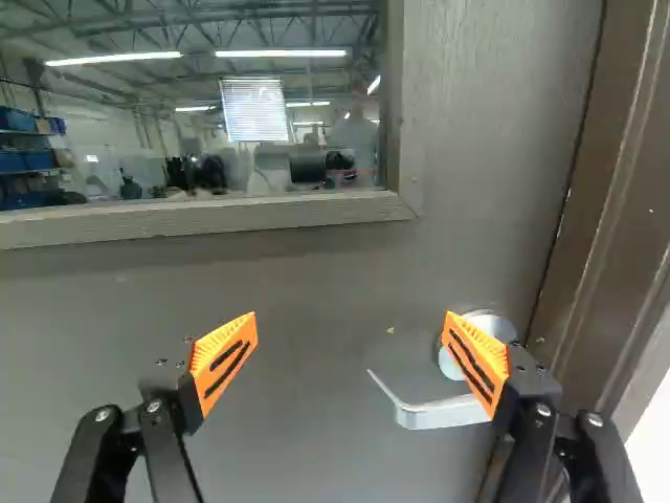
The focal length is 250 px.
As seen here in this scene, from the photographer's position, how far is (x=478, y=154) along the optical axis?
0.726 ft

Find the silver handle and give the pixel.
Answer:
(439,413)

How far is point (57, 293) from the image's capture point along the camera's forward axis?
0.750 ft

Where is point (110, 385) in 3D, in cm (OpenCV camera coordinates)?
(-25.1, 13.2, 26.3)

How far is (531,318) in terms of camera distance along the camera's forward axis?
0.939 feet

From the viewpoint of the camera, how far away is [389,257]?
0.25 m

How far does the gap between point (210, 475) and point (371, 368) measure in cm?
25.9

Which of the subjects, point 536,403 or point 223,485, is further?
point 223,485

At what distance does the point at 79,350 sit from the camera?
0.25m

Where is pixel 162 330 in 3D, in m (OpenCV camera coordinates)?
(-0.180, 0.068, 0.247)

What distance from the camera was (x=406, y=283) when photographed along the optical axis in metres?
0.26

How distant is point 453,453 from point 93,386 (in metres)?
0.46

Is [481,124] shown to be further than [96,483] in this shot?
Yes

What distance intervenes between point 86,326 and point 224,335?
8.08 inches

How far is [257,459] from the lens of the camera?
318 mm

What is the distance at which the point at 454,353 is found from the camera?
0.544 feet

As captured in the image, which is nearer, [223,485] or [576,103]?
[576,103]

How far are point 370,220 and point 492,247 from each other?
13.3cm
